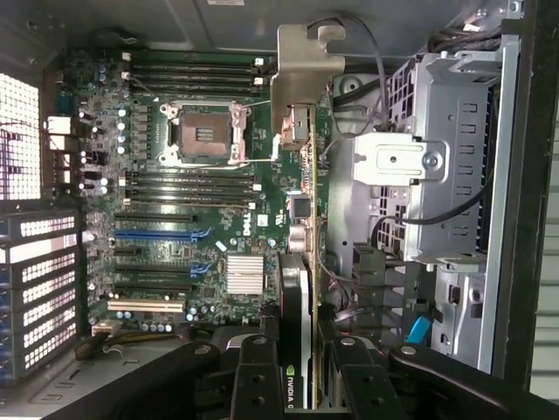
> Distance of the motherboard at x=175, y=219 from the lens, in millimetres? No need to be exact.
392 millimetres
> Checking: how far is point x=435, y=38 from my camera right now, in millimetres? No need to be exact.
323 millimetres
> How far does point x=483, y=202 lie from the point of view of this shot, in millimetres? No need to be exact.
324 millimetres
> If you measured straight from point x=25, y=94 to point x=435, y=38 with a ruler, what would you get, in millimetres? No need to be exact.
399 millimetres
> What's the z-distance of point x=469, y=398 from the camera, in millimetres? No need to be exact.
82 millimetres
